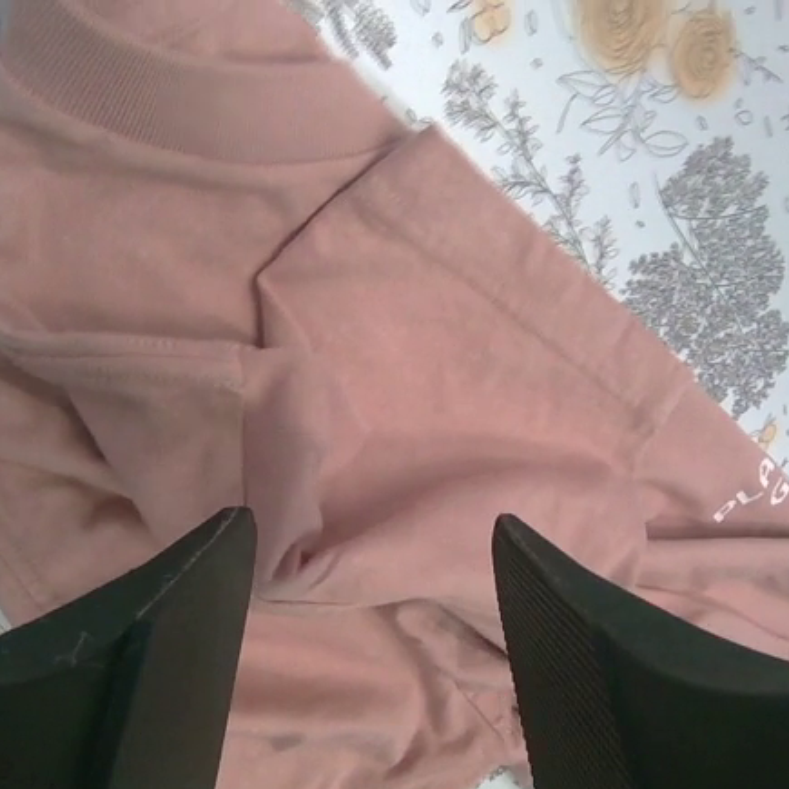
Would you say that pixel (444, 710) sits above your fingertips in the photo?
No.
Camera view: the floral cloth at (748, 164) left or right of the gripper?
Right, I think.
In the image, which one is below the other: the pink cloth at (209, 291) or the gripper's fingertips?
In the image, the gripper's fingertips are below the pink cloth at (209, 291).
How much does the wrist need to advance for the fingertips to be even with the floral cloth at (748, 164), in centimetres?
That'd be 17.6 centimeters.
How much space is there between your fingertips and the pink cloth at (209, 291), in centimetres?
It measures 8.7 centimeters.
